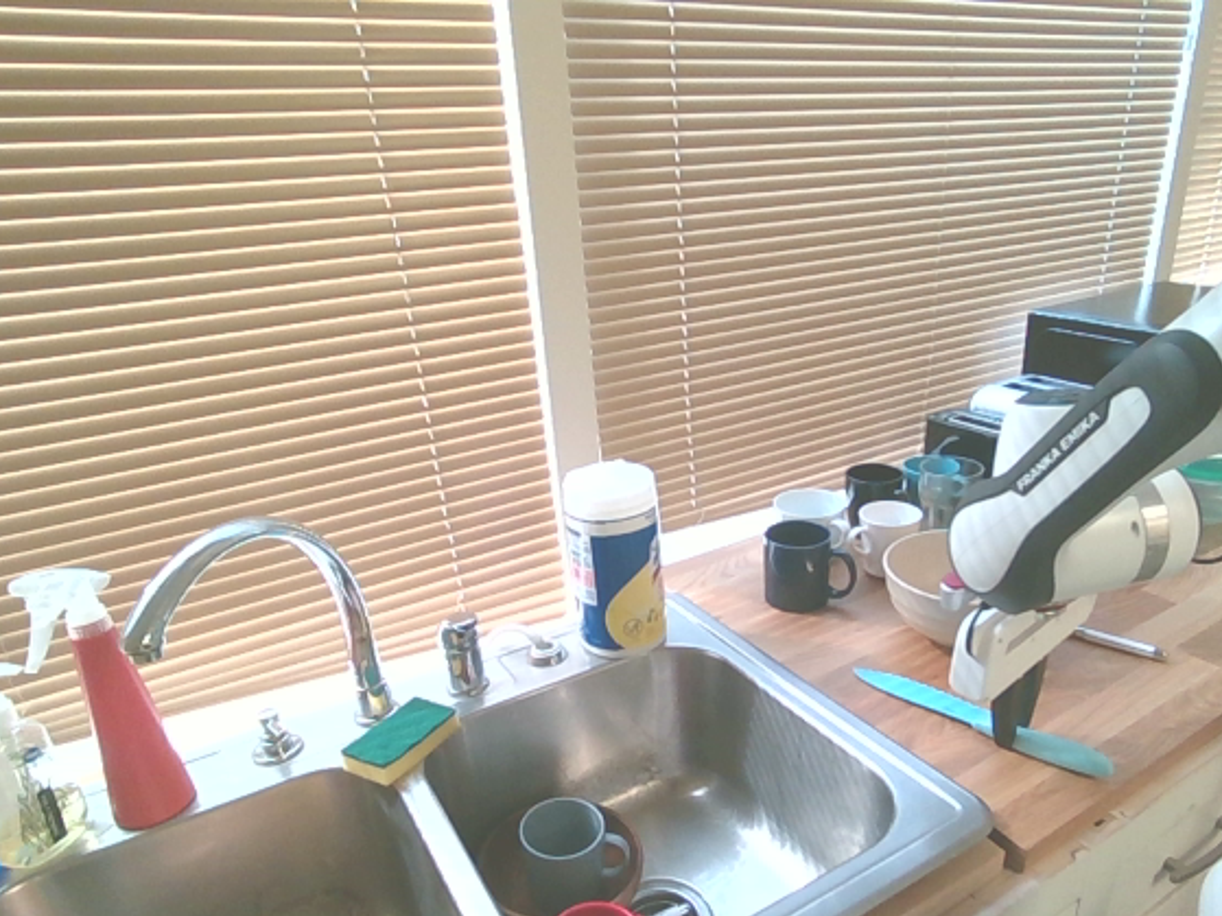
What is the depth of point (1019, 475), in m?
0.586
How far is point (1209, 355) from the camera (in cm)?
46.6
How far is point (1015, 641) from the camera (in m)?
0.758
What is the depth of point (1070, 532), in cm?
56.2
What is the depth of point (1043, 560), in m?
0.585
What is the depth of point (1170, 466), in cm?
50.4
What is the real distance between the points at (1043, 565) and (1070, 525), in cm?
4.2
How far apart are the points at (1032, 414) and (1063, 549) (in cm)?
14.8
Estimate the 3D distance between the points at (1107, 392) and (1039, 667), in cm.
38.5
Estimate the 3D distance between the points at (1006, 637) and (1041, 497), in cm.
20.7
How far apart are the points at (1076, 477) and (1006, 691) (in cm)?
31.9
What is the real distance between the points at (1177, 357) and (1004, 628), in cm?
31.2
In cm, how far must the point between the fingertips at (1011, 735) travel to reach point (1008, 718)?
5.1
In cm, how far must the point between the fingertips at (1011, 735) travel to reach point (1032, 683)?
6.1
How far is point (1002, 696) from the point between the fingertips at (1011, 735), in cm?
7.4
